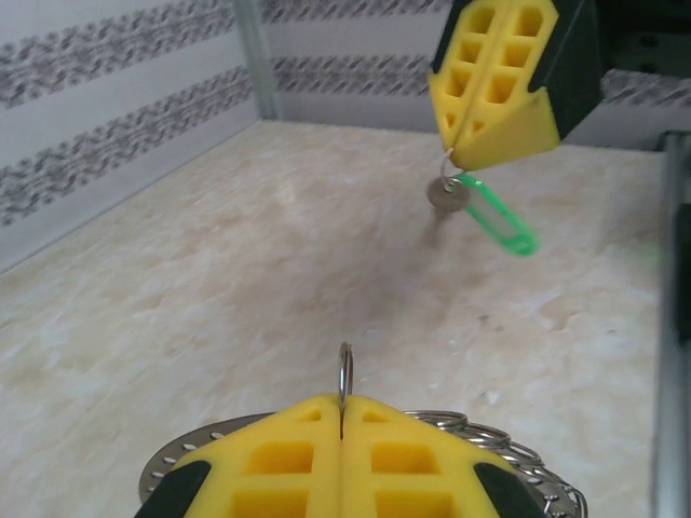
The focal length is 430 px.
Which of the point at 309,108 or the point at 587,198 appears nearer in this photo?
the point at 587,198

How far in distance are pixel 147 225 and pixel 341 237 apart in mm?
290

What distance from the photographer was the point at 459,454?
0.066 metres

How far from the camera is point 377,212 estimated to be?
0.541 metres

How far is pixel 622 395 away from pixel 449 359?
12.2cm

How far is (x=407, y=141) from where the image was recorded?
70.2 centimetres

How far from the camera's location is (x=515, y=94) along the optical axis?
0.491 ft

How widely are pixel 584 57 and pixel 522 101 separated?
29 millimetres

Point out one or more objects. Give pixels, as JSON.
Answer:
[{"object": "keys", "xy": [495, 216]}]

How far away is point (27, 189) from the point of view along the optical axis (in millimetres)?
591

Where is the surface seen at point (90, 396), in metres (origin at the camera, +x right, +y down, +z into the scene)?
(-0.217, 0.117, 0.367)

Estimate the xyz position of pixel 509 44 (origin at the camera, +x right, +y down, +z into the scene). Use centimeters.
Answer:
(6.1, -7.8, 15.1)

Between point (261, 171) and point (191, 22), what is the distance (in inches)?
12.79

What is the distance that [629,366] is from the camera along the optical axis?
316 mm

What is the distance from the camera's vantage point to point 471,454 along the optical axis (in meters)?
0.066

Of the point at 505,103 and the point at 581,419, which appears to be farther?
the point at 581,419

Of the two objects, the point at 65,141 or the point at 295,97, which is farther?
the point at 295,97

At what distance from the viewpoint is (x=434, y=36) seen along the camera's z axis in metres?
0.691
